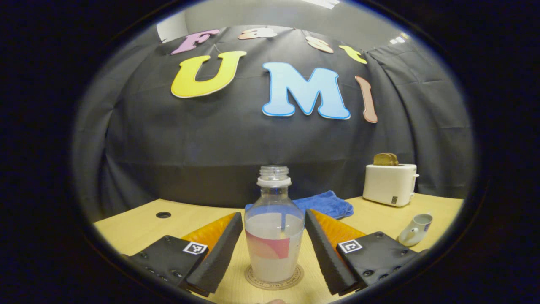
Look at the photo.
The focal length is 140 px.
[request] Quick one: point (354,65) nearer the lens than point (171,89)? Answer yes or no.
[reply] No.
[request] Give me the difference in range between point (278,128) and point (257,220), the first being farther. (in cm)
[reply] About 37.0 cm.
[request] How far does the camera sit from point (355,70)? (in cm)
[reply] About 56.4 cm.
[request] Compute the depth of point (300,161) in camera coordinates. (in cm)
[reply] About 48.4 cm.
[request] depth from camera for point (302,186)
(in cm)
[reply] About 48.5 cm.
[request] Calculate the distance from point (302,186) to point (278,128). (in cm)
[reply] About 25.8 cm.
